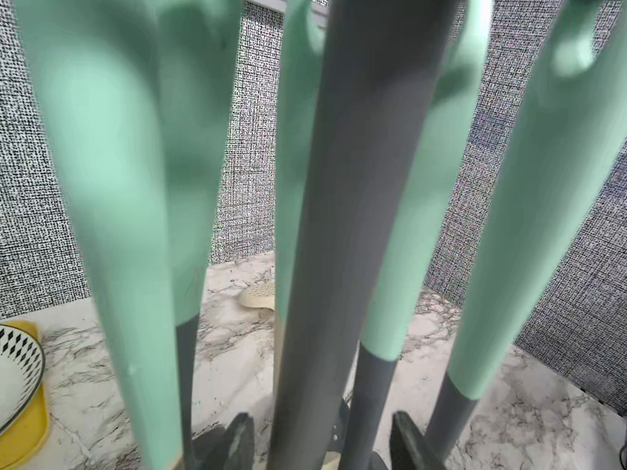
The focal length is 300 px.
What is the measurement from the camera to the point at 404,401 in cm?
44.6

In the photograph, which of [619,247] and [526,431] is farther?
[619,247]

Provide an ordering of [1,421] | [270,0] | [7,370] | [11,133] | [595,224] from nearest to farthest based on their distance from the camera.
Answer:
[1,421] < [7,370] < [11,133] < [270,0] < [595,224]

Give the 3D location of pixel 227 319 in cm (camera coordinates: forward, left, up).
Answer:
(51.2, 14.6, -13.8)

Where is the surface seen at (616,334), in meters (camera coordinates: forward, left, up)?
(0.557, -0.576, -0.178)

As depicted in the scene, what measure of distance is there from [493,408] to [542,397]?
0.387ft

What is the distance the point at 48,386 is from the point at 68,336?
0.08m

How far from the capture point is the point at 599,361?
581 millimetres

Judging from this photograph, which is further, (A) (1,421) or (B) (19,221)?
(B) (19,221)

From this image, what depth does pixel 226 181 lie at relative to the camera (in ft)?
2.08

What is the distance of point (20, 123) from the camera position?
413mm

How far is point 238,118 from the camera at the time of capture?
0.60m

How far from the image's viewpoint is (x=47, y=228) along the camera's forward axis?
18.37 inches

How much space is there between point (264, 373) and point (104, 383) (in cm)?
20.4

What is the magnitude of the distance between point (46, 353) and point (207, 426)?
0.24 meters

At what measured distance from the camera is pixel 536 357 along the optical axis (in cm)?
65.7

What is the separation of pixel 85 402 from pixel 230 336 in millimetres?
193

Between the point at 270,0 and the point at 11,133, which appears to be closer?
the point at 11,133

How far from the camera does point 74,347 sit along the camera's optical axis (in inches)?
16.29

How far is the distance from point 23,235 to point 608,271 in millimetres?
984

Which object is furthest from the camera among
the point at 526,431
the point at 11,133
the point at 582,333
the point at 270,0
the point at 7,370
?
the point at 582,333

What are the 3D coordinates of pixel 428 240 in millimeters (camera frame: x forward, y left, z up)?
(80, -30, -2)

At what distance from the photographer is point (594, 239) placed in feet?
1.84
